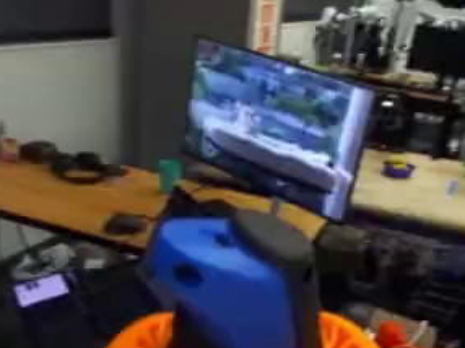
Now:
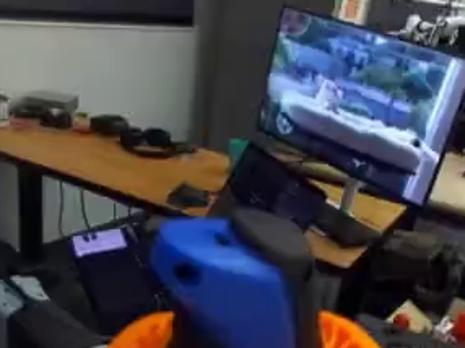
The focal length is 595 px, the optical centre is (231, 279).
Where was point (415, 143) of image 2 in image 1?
[329, 165]
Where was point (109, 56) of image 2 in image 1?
[32, 76]
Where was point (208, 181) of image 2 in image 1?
[143, 204]
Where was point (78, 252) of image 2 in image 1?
[22, 302]
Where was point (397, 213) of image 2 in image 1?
[322, 223]
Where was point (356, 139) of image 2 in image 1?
[277, 161]
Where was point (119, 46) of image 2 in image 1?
[41, 65]
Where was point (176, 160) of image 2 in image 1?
[108, 183]
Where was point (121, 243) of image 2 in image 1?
[62, 289]
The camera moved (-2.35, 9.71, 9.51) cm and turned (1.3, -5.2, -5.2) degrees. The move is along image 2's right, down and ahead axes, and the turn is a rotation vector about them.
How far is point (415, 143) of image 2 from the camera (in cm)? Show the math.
Same point in image 1: (329, 165)
Lens distortion: small
Corrected for the turn = (329, 165) rotated by (-1.3, 5.2, 5.2) degrees = (394, 189)
Disparity in y = 189 − 143 = 46 px
Pixels from centre = 189 − 279 = -90 px
Depth = (focal length × move down − pixels from centre × move ahead) ÷ disparity = (595 × 9.71 − (-90) × 9.51) ÷ 46 = (5777.45 − (-855.9)) ÷ 46 = 6633.35 ÷ 46 = 144.2 cm
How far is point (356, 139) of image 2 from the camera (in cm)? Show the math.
Same point in image 1: (277, 161)
Lens distortion: small
Corrected for the turn = (277, 161) rotated by (-1.3, 5.2, 5.2) degrees = (342, 181)
Disparity in y = 181 − 139 = 42 px
Pixels from centre = 181 − 279 = -98 px
Depth = (focal length × move down − pixels from centre × move ahead) ÷ disparity = (595 × 9.71 − (-98) × 9.51) ÷ 42 = (5777.45 − (-931.98)) ÷ 42 = 6709.43 ÷ 42 = 159.7 cm
